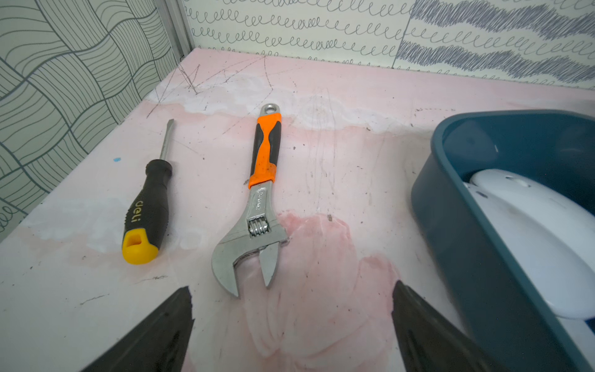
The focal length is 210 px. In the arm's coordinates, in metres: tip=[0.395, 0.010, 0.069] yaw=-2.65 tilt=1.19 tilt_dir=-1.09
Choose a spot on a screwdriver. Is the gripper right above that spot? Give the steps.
Screwdriver: pixel (145, 223)
Going straight down, the gripper lands at: (291, 322)
Error right in the picture ≈ -0.103 m
Error up in the picture ≈ 0.052 m
Picture right, in the arm's axes = (cos(yaw), sin(yaw)) = (cos(-2.65), sin(-2.65)) = (-0.882, -0.472)
Picture up, in the arm's axes = (-sin(yaw), cos(yaw)) = (0.472, -0.882)
Move = error right × picture right + error up × picture up = -0.103 × (-0.882, -0.472) + 0.052 × (0.472, -0.882) = (0.115, 0.003) m
New position = tip + move = (0.395, 0.010) + (0.115, 0.003) = (0.510, 0.013) m
Distance to move = √(0.115² + 0.003²) = 0.115 m
Lined up (within 0.02 m)? 0.115 ≥ 0.02, so no
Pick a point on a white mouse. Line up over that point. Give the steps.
White mouse: pixel (534, 205)
Going straight down, the gripper lands at: (291, 322)
Error right in the picture ≈ 0.185 m
Error up in the picture ≈ 0.066 m
Picture right, in the arm's axes = (cos(yaw), sin(yaw)) = (cos(-2.65), sin(-2.65)) = (-0.882, -0.472)
Picture up, in the arm's axes = (-sin(yaw), cos(yaw)) = (0.472, -0.882)
Move = error right × picture right + error up × picture up = 0.185 × (-0.882, -0.472) + 0.066 × (0.472, -0.882) = (-0.132, -0.146) m
New position = tip + move = (0.395, 0.010) + (-0.132, -0.146) = (0.263, -0.136) m
Distance to move = √((-0.132)² + (-0.146)²) = 0.197 m
Already lined up (within 0.02 m)? 0.197 ≥ 0.02, so no
